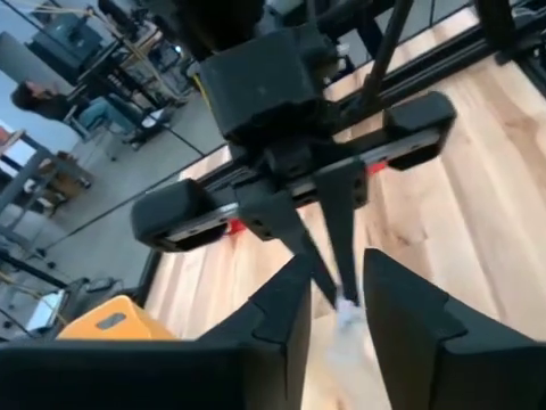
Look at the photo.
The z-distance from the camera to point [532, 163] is 0.395 m.
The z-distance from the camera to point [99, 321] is 0.571 m.
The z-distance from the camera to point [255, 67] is 0.155 m.
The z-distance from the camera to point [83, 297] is 2.920 m.
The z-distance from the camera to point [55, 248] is 4.202 m.
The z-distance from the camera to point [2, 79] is 4.558 m.
